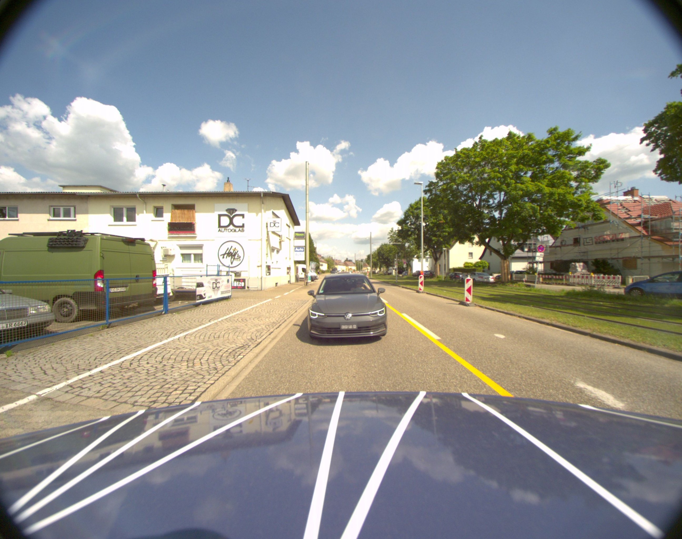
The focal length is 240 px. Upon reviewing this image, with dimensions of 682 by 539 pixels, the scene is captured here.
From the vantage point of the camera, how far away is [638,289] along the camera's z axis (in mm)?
12588

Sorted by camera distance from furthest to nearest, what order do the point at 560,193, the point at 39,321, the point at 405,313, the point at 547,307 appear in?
the point at 560,193 → the point at 547,307 → the point at 405,313 → the point at 39,321

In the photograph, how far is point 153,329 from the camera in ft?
21.8

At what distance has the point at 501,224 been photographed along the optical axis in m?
21.0

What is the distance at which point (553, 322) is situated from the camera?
24.2 ft

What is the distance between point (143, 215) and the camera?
17857 mm

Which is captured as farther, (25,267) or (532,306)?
(532,306)

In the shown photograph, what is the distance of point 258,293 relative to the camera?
1669 centimetres

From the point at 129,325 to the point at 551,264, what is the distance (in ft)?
146

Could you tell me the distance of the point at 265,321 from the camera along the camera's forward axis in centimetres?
792

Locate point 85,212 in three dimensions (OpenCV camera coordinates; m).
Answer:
(-19.22, -4.48, 17.94)

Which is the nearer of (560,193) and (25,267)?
(25,267)

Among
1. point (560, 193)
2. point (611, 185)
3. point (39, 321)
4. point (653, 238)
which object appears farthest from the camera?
point (611, 185)

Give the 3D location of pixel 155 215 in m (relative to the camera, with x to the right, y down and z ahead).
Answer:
(-14.16, -4.25, 18.10)

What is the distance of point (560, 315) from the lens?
871 cm

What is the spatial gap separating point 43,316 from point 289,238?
20.8m

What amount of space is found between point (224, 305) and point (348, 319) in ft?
28.0

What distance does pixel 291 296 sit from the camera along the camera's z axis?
51.3 ft

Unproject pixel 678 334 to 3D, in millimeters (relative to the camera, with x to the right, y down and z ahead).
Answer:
(8645, 1610, 6167)

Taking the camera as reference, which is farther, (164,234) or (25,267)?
(164,234)

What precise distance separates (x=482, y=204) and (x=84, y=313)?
96.0 feet

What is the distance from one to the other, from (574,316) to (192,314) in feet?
45.7

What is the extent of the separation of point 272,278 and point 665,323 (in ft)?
65.1
